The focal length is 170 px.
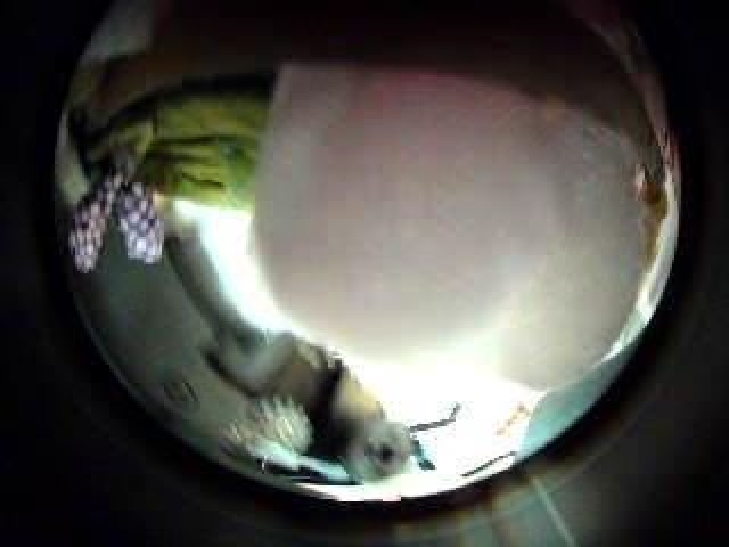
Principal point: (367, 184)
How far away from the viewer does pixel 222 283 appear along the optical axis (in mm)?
468
